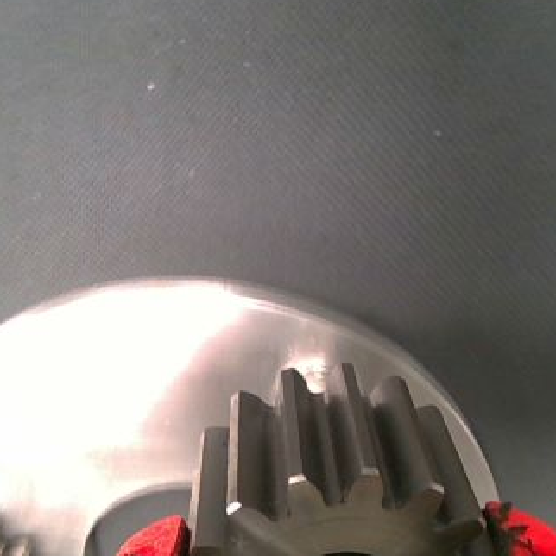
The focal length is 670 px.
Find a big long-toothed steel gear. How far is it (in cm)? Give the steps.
Position in the image: (337, 539)
Edge pixels: (192, 521), (482, 526)
Apparent size = √((482 - 192)² + (526 - 521)²) = 290 px
Real size ≈ 3.7 cm
Distance = focal length · real size / apparent size = 670 · 3.7 / 290 = 8.5 cm
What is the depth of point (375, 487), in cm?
7.9
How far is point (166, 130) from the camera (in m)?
0.109
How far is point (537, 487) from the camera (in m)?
0.149
